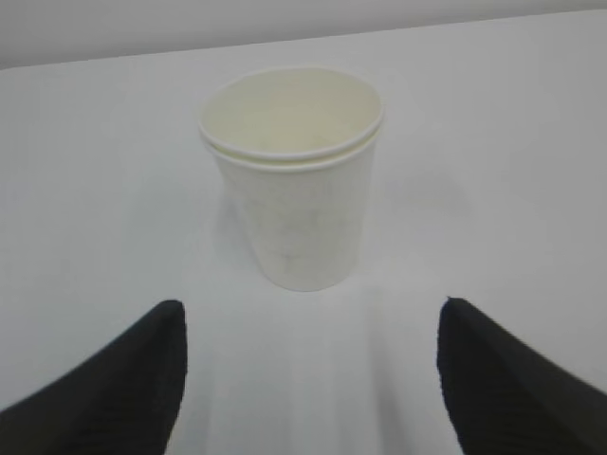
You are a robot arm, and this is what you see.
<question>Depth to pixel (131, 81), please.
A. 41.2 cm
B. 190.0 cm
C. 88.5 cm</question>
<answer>A</answer>
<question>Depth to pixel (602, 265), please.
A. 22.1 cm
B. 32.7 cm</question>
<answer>A</answer>
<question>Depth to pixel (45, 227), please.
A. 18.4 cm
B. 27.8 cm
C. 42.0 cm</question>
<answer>B</answer>
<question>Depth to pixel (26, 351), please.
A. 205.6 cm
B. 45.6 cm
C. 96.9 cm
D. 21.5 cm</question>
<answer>D</answer>
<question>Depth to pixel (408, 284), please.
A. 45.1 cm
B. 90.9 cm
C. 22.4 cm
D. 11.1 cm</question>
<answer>C</answer>
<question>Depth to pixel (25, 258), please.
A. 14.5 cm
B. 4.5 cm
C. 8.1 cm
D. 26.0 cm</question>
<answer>D</answer>
